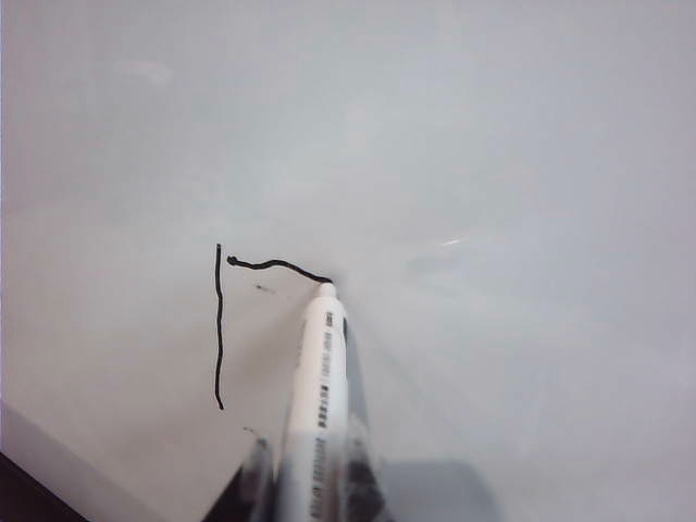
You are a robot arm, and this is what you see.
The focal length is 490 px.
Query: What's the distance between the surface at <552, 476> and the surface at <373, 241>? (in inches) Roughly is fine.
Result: About 4 in.
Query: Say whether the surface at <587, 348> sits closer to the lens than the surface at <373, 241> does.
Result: Yes.
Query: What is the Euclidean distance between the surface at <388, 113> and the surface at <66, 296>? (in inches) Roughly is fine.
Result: About 9 in.
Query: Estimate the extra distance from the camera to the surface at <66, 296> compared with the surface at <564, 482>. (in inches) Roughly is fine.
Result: About 5 in.
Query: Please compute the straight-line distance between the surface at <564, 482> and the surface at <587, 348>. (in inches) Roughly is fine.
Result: About 2 in.
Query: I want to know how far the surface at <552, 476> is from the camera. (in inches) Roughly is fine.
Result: About 7 in.
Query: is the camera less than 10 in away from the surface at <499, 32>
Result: Yes.
